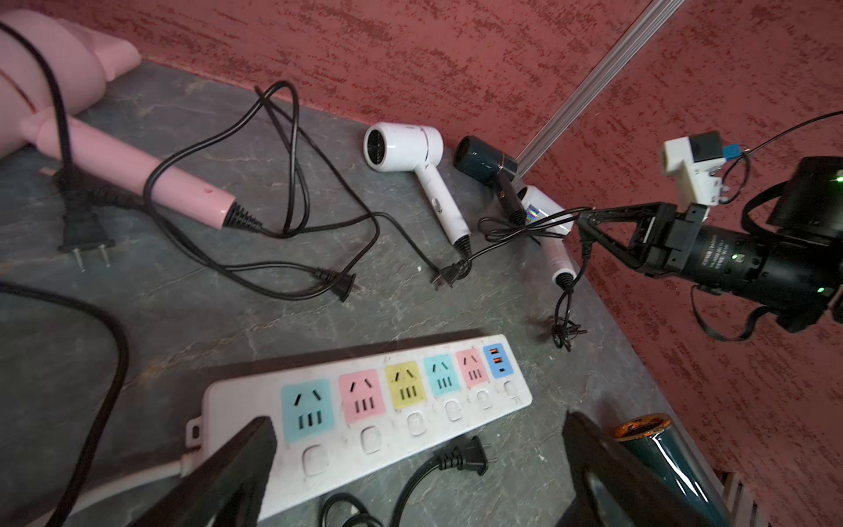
In the camera's view, which way, right or left, should the power strip be pushed to move it away from the gripper?
Answer:
Left
If y counts upward from the bottom of the image, does max(y of the power strip, y of the white blow dryer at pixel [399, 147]) equal the y of the power strip?
Answer:
No
Suppose the power strip were carried across to the other side of the gripper. Would the gripper then be to the left of it, as the camera sees it?
Answer:
Yes
A robot ignoring depth compares the image sizes of the white blow dryer and the power strip. Would it overestimate or underestimate the true size of the power strip relative to the white blow dryer?
Answer:
Overestimate
Starting a slow upward pan at the bottom of the picture, which would a viewer see before the other: the power strip or the white blow dryer?
Answer:
The power strip
